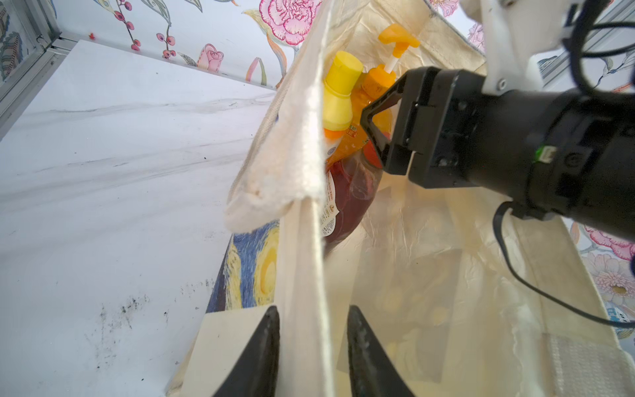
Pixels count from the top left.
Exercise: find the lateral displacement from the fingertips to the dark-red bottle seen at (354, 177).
Right 4.1 centimeters.

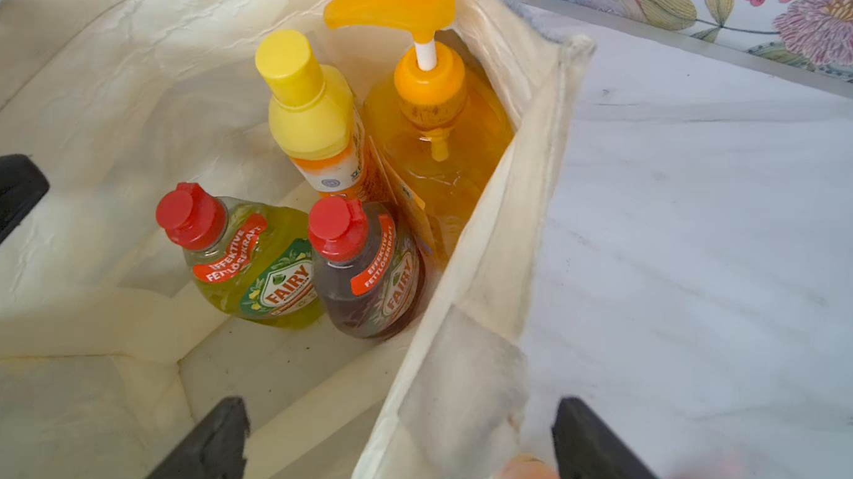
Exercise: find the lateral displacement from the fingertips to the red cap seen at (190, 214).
Left 10.6 centimeters.

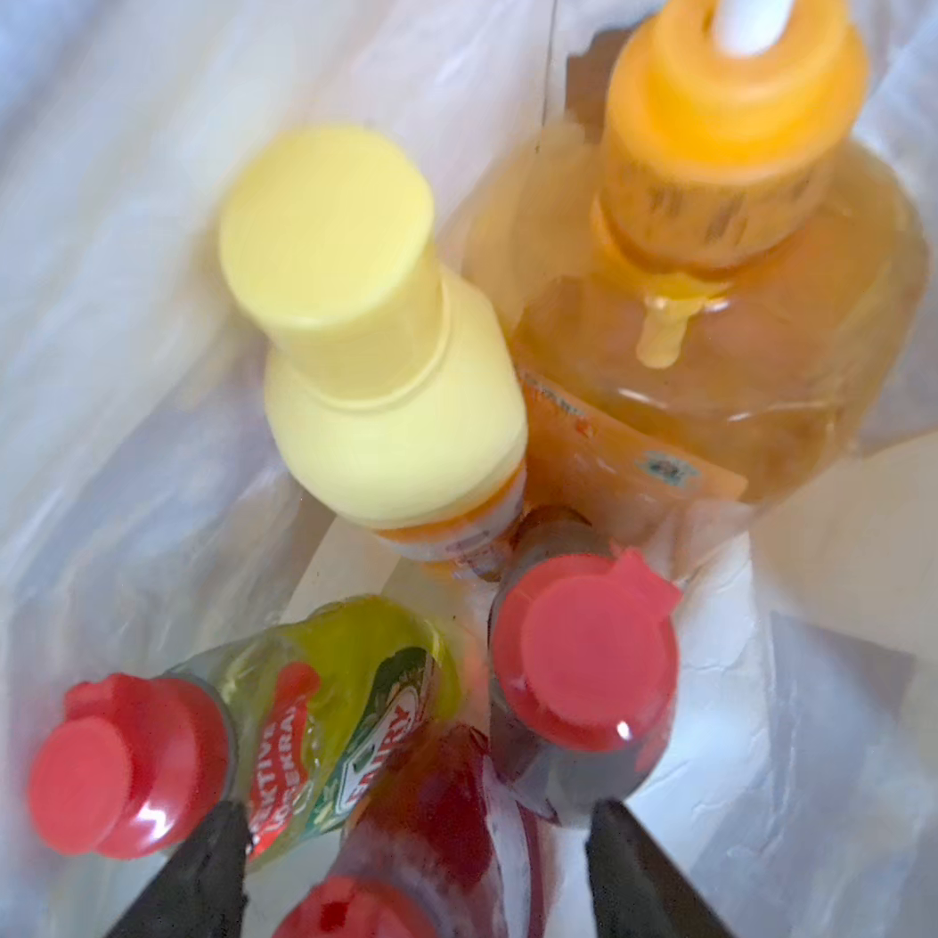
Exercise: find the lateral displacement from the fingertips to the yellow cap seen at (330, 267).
Left 1.1 centimeters.

